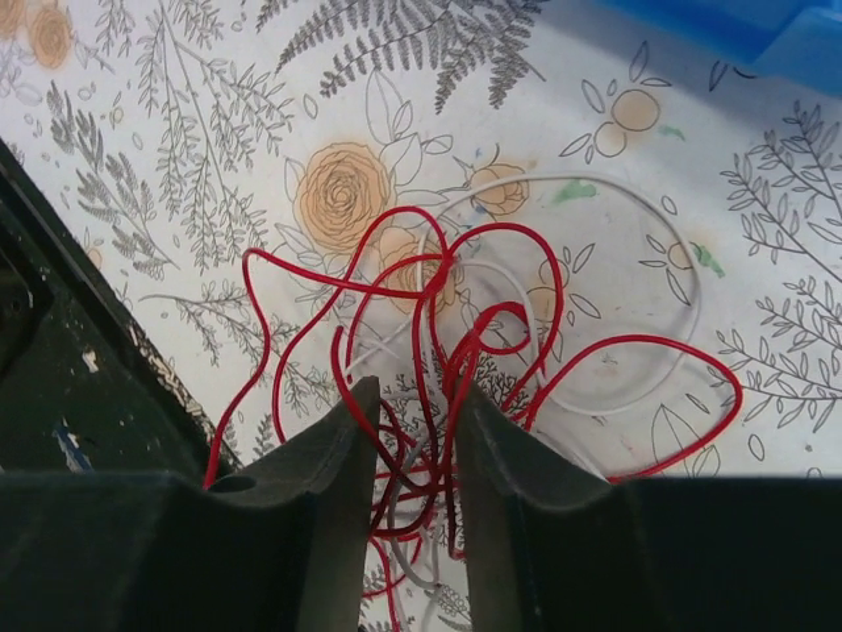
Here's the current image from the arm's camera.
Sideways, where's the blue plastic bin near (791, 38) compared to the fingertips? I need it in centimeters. right 7.0
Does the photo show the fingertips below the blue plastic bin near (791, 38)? yes
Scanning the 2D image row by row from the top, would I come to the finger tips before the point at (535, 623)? yes
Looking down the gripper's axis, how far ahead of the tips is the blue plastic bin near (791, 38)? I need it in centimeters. 2.0
